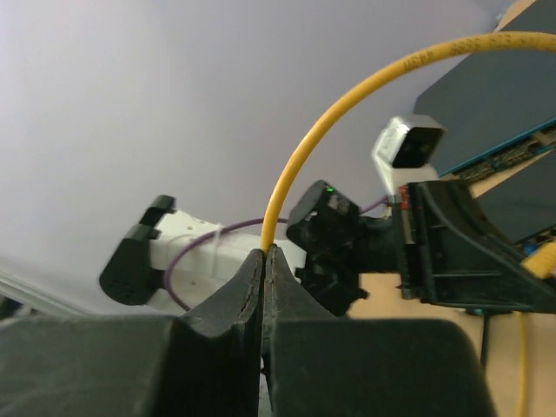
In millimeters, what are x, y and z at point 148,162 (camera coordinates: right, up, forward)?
(-281, 104, 736)

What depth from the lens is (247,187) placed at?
763mm

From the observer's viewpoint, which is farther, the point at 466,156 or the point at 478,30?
the point at 478,30

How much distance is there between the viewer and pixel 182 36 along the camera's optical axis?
0.690 meters

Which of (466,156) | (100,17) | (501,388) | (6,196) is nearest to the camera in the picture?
(501,388)

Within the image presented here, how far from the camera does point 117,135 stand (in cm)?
71.9

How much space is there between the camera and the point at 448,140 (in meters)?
0.552

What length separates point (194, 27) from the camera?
2.260ft

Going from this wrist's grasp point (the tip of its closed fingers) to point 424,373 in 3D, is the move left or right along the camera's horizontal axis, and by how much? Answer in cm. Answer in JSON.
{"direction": "right", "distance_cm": 1.8}

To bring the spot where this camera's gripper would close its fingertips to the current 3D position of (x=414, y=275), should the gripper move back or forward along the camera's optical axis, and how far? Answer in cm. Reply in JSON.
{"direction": "forward", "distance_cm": 12.8}

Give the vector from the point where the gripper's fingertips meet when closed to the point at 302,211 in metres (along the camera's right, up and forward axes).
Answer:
(0.028, 0.019, 0.190)

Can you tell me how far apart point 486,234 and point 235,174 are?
57.1 cm

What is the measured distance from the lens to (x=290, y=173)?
0.132 metres

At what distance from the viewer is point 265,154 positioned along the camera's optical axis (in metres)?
0.752

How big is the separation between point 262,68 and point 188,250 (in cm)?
49.4

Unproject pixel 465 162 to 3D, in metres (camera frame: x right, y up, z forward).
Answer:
(0.264, 0.069, 0.484)

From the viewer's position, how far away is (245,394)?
0.066m

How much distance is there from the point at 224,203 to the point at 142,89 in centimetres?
29.2

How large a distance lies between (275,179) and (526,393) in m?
0.566

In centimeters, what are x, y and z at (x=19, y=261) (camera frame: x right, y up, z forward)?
(-58.0, -11.1, 75.6)

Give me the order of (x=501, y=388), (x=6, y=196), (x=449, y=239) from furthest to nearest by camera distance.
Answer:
(x=6, y=196), (x=501, y=388), (x=449, y=239)

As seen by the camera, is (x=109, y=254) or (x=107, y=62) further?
(x=109, y=254)

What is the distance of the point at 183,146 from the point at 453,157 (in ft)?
1.704

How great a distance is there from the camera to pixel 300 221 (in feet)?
1.090

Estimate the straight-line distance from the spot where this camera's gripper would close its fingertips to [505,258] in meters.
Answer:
0.177

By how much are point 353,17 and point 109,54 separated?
50.6 centimetres
